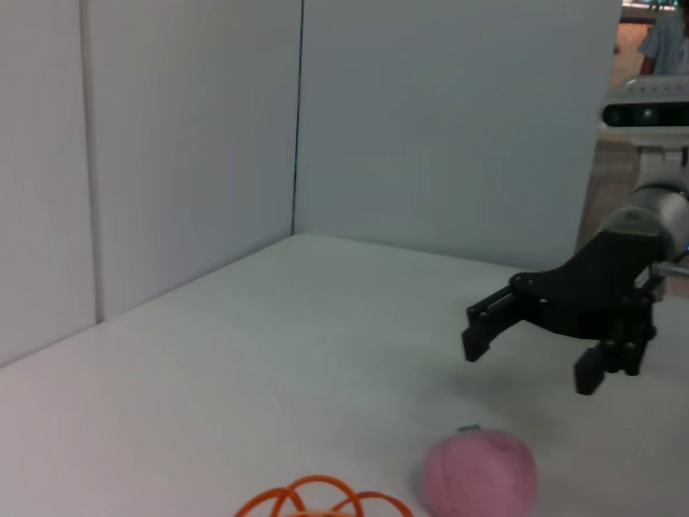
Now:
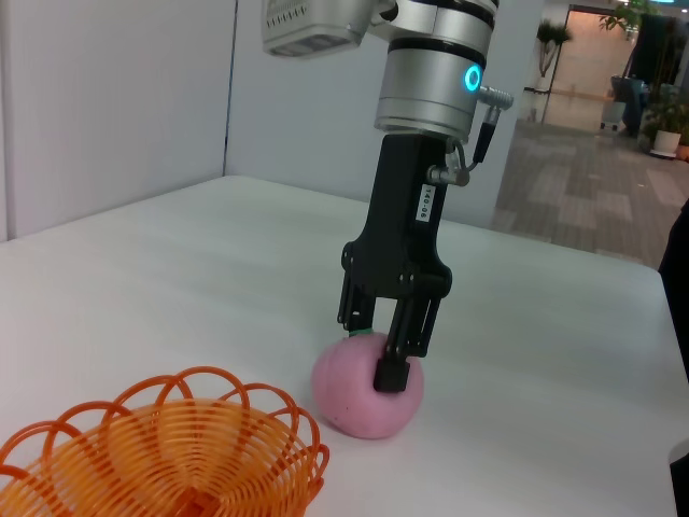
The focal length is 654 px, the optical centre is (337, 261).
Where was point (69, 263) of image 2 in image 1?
[158, 345]
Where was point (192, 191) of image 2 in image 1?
[264, 253]
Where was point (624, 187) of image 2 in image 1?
out of view
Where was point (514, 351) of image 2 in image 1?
[622, 422]
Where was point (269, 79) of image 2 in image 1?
[333, 137]
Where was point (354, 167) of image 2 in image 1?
[423, 218]
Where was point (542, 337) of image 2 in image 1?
[649, 402]
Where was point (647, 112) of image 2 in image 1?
out of view
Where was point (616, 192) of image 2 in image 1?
hidden
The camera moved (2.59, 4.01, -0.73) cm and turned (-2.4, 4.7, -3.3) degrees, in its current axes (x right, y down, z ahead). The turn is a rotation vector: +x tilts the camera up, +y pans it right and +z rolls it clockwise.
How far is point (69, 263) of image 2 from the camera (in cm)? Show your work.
Same point in image 1: (158, 345)
Lens distortion: small
Corrected for the turn = (158, 345) rotated by (2.4, -4.7, 3.3) degrees = (96, 307)
Shift in y = 307 − 263 = 44 px
Pixels from centre = 307 − 261 = 46 px
Depth = (focal length × move down − pixels from centre × move ahead) / shift = (654 × 4.01 − 46 × (-0.73)) / 44 = (2622.54 − (-33.58)) / 44 = 2656.12 / 44 = 60.4 cm
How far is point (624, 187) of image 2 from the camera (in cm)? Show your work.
Same point in image 1: out of view, so can't triangulate
Estimated depth ≈ 370.3 cm
